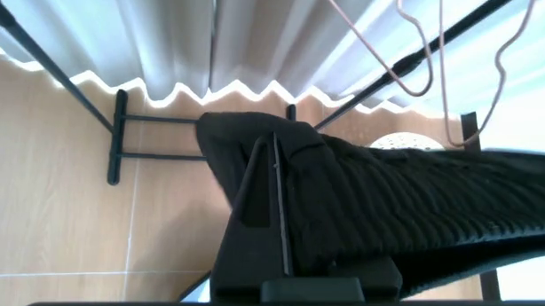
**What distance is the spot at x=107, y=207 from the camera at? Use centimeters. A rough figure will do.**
about 113 cm

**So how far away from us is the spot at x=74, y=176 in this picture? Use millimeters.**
about 1131 mm

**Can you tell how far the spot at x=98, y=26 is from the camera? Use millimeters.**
about 853 mm

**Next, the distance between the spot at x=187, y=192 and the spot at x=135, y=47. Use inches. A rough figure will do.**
about 23 in

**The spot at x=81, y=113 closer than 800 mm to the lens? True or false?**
false

